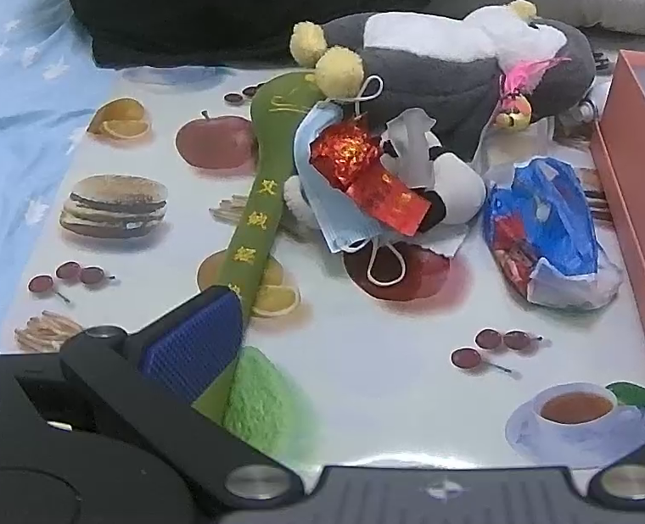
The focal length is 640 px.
the depth at the point at (525, 267)? -> I'd say 47.7 cm.
Tell me the distance from the viewpoint to the point at (400, 393). -> I'd estimate 42.0 cm.
Which is farther from the spot the photo was taken from, the point at (240, 370) or the point at (274, 69)? -> The point at (274, 69) sits farther back.
From this vantage point, how far off is the point at (313, 277)? -> Roughly 49.5 cm from the viewpoint.
